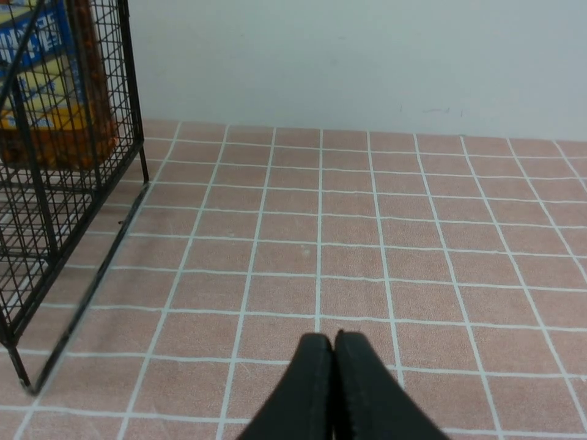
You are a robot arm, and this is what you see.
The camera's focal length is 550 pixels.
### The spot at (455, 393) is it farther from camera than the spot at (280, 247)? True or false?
false

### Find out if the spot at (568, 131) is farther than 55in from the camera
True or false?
false

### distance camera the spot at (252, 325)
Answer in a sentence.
In camera coordinates, the spot at (252, 325) has a depth of 16.3in.

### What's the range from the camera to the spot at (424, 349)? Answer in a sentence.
Measured from the camera, the spot at (424, 349) is 15.6in away.

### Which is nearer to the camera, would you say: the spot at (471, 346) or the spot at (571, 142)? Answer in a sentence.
In this photo, of the spot at (471, 346) and the spot at (571, 142), the one closer to the camera is the spot at (471, 346).

